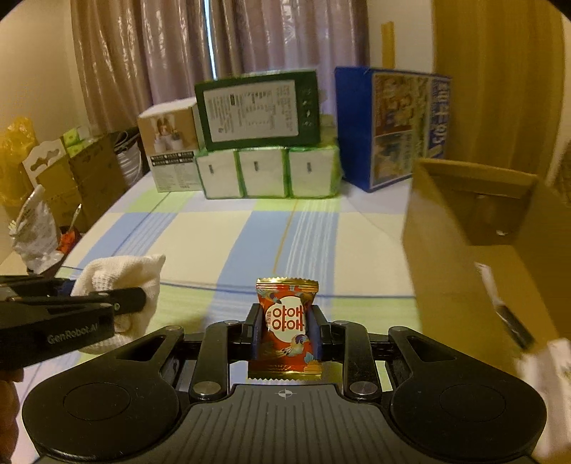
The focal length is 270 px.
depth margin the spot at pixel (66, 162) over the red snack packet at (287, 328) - 67 centimeters
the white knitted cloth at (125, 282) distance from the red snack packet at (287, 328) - 13 centimeters
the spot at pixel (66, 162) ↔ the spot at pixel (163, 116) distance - 79 centimeters
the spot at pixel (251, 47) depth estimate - 108 centimeters
